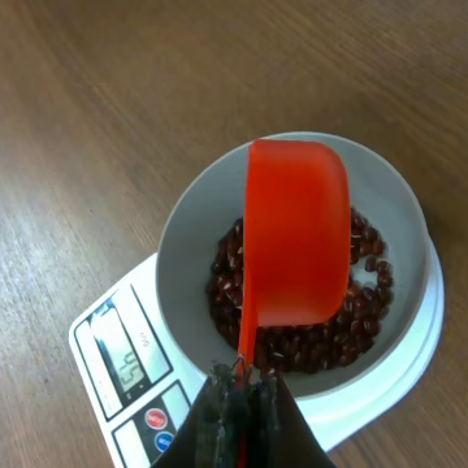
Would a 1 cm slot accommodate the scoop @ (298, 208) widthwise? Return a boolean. False
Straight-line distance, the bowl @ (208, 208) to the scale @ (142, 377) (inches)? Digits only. 4.5
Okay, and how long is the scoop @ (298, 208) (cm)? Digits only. 5.1
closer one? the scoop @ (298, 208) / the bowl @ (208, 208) scoop
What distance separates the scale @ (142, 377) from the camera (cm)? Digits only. 25.4
